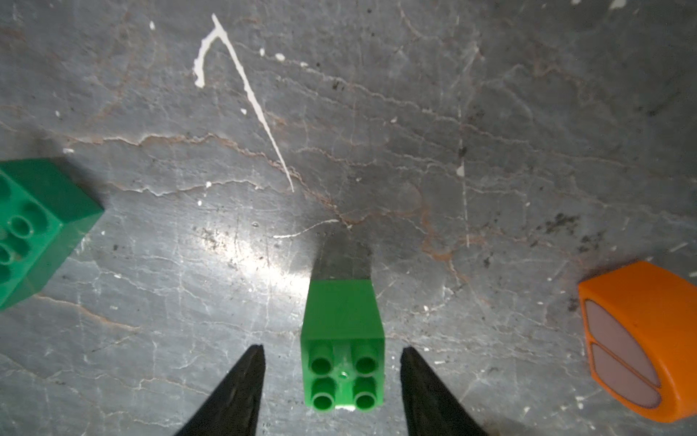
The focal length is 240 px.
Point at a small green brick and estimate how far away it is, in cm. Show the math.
Position in the image: (342, 336)
Endpoints: (301, 345), (384, 345)
Span in pixels = 384 - 301 = 83 px
Physical span ≈ 3.1 cm
Depth = focal length * physical span / span in pixels = 240 * 3.1 / 83 = 9.0 cm
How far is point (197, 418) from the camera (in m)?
0.066
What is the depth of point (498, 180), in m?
0.111
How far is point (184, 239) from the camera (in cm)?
12.0
